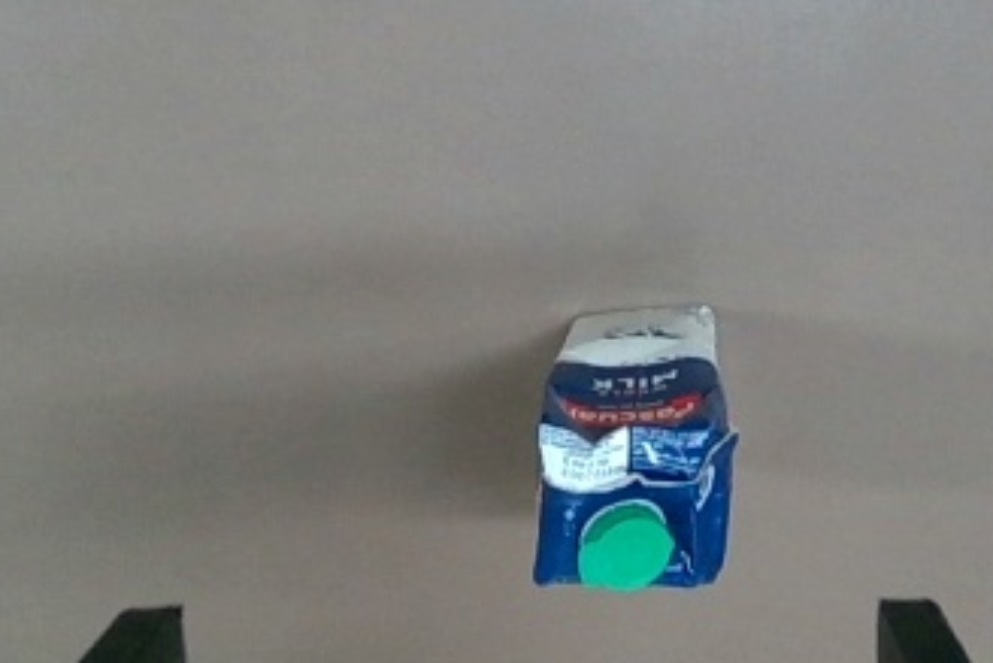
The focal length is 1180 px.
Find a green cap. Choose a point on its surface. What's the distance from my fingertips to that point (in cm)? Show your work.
Where the fingertips would meet: pixel (532, 622), depth ≈ 16.4 cm
Green cap: pixel (625, 552), depth ≈ 41.7 cm
Forward = object depth - fingertip depth = 41.7 - 16.4 = 25.3 cm
Right of the fingertips ≈ 1.6 cm
Down from the fingertips ≈ 6.7 cm
Total distance = √(forward² + right² + down²) = √(25.3² + 1.6² + 6.7²) = 26.2 cm
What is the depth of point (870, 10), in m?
0.59
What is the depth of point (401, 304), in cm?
61.5
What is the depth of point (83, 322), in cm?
61.9
